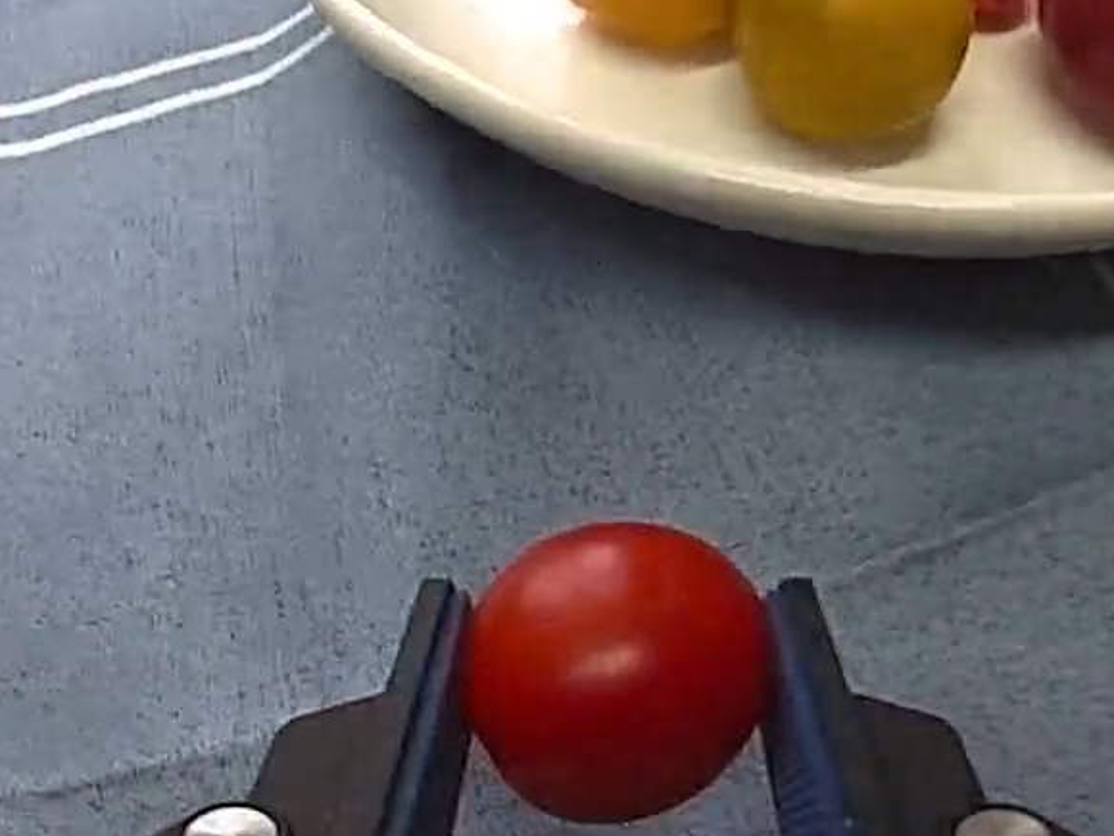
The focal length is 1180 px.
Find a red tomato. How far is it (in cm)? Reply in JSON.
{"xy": [615, 669], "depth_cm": 10.2}
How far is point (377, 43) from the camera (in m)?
0.171
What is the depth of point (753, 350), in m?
0.176
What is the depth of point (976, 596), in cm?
15.0
